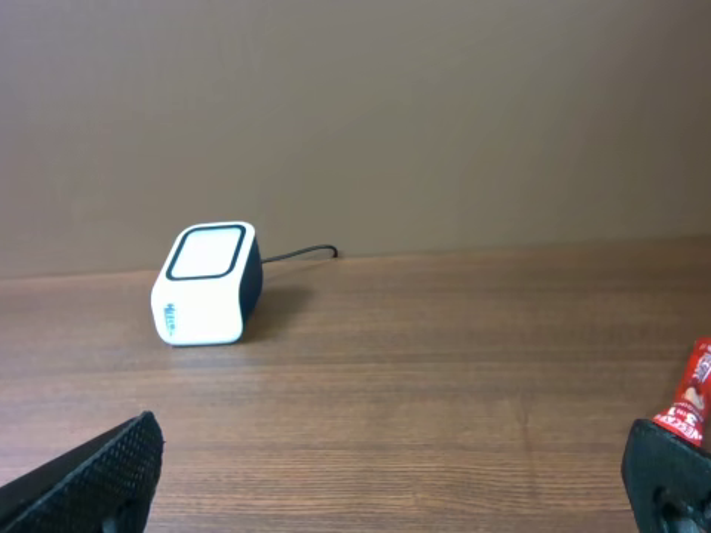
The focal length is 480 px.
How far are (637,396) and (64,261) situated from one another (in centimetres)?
72.2

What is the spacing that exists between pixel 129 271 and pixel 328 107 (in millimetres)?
367

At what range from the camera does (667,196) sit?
0.560m

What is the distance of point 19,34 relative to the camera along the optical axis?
573mm

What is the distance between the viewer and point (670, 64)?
499 millimetres

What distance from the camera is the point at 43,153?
63.4 cm

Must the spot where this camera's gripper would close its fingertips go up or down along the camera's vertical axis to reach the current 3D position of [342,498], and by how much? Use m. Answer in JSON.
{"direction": "down", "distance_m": 0.113}

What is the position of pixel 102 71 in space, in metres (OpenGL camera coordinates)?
(-0.293, 0.228, -0.580)

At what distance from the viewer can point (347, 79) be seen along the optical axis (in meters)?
0.550

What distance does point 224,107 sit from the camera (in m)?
0.581

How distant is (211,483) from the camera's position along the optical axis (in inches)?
13.13

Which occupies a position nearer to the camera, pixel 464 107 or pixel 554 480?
pixel 554 480

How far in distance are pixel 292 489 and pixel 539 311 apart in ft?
0.947

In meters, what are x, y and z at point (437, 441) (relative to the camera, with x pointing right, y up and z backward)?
(0.059, -0.124, -0.336)

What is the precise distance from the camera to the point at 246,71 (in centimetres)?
56.0

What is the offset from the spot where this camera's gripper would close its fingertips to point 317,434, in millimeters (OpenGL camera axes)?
(-35, -91, -266)

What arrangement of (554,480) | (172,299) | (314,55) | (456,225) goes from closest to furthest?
1. (554,480)
2. (172,299)
3. (314,55)
4. (456,225)

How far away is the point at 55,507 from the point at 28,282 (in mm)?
756

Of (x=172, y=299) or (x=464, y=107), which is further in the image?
(x=464, y=107)

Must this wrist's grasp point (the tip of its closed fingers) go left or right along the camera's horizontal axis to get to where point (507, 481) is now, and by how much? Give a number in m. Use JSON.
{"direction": "right", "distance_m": 0.089}

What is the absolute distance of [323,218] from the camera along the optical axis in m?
0.627

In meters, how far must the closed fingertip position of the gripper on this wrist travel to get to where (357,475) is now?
0.248

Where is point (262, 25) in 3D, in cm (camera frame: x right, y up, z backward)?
(-10.1, 26.6, -53.7)

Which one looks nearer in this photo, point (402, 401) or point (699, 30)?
point (402, 401)

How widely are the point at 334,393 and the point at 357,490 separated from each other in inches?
3.97

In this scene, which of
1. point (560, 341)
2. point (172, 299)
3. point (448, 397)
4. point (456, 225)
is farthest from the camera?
point (456, 225)

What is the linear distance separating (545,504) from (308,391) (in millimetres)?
203
